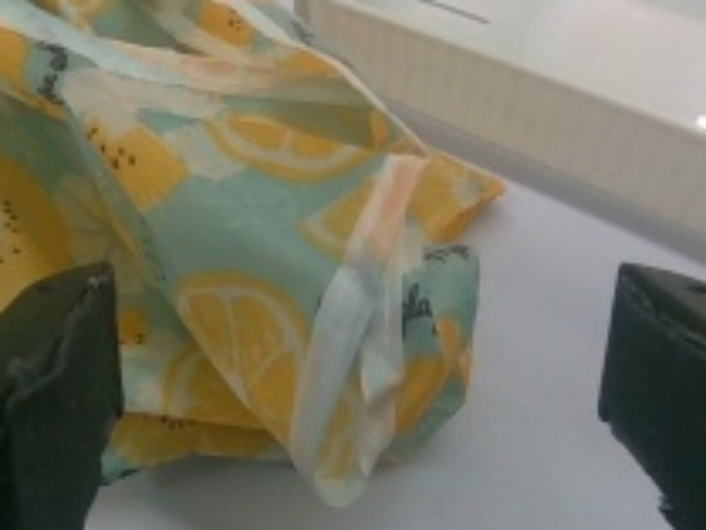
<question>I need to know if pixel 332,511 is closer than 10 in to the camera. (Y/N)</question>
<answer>Y.</answer>
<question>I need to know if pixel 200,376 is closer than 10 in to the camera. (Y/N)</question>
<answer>Y.</answer>
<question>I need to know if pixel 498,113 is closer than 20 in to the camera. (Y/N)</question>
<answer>Y.</answer>
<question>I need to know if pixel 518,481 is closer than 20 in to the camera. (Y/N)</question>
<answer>Y.</answer>
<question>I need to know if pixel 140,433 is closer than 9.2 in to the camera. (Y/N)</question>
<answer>Y.</answer>
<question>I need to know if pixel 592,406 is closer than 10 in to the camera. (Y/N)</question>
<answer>Y.</answer>
